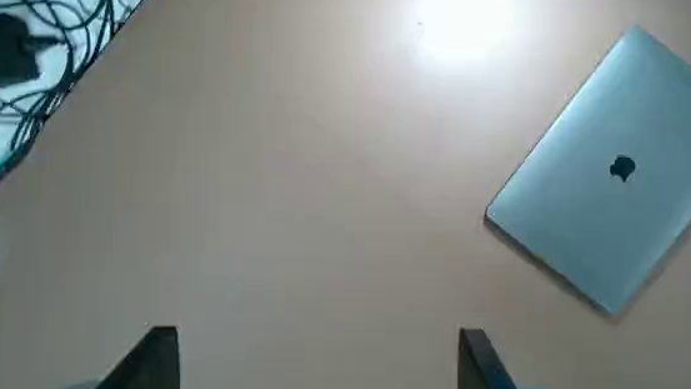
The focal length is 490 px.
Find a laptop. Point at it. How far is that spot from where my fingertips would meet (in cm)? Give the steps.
Where the fingertips would meet: at (321, 337), depth ~ 15.6 cm
Laptop: at (640, 148), depth ~ 59.8 cm
Ahead = object depth - fingertip depth = 59.8 - 15.6 = 44.2 cm
Right of the fingertips ~ 37.2 cm
Down from the fingertips ~ -8.9 cm
Total distance = sqrt(ahead**2 + right**2 + down**2) = sqrt(44.2**2 + 37.2**2 + (-8.9)**2) = 58.5 cm
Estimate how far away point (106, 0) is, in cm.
62.2
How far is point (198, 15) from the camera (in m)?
0.622
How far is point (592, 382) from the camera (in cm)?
61.5
